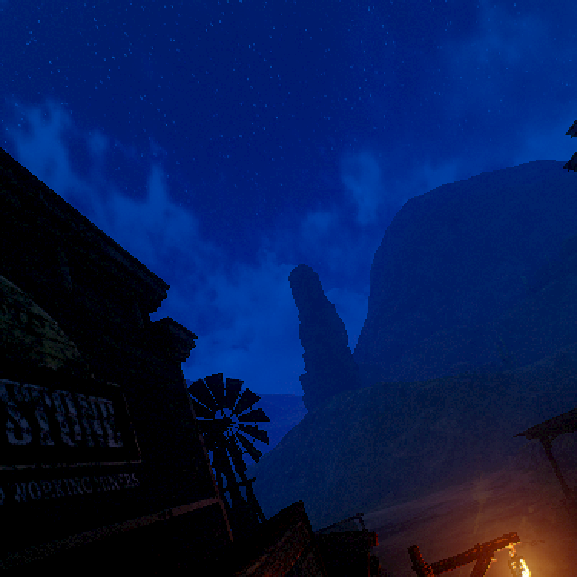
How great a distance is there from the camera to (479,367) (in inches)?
2710

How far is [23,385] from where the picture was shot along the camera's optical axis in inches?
177

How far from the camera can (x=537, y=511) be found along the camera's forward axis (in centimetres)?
2053

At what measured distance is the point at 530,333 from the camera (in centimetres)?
7531

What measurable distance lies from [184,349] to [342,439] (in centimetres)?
5442

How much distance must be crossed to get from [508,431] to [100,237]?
46.6 m

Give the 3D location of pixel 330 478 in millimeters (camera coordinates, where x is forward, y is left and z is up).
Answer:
(56746, -5220, -23379)

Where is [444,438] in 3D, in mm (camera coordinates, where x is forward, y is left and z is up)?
(46848, -15629, -15207)

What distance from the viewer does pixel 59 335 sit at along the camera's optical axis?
549 cm

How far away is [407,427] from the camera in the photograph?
167 ft

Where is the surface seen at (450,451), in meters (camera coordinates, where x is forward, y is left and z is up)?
(45.31, -15.78, -16.10)

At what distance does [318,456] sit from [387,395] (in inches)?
542

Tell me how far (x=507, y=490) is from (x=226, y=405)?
23.5 metres

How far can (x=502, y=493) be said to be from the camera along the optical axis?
28.0 meters

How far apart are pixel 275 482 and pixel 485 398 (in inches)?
1306

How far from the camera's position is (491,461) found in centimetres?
4243

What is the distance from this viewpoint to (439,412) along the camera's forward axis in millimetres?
49289
